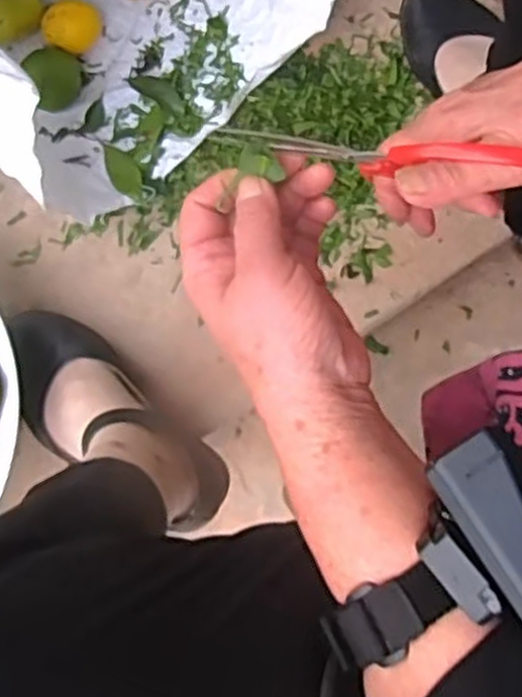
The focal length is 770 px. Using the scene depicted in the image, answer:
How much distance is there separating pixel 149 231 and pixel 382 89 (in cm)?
26.3

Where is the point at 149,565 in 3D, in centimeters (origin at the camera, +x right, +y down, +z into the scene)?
(-4.7, 8.8, 35.7)

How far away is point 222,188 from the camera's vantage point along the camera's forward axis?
1.198 feet

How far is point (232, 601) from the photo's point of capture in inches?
13.39

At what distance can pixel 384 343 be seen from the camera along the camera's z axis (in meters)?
0.819

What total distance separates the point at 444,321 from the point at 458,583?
537 mm

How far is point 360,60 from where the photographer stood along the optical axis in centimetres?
71.0

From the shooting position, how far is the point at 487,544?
297 millimetres

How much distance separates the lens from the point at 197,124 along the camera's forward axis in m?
0.704

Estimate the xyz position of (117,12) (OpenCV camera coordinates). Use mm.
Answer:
(-144, -336, 716)

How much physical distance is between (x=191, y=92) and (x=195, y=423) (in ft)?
1.012

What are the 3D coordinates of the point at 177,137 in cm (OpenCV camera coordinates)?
(-8.0, -20.2, 70.6)

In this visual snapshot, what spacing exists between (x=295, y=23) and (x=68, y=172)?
0.259 meters

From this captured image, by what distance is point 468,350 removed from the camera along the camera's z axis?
2.674 feet

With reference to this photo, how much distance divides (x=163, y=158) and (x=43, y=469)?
0.299 m

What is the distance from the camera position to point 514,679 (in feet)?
1.005

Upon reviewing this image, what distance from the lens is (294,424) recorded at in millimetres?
334
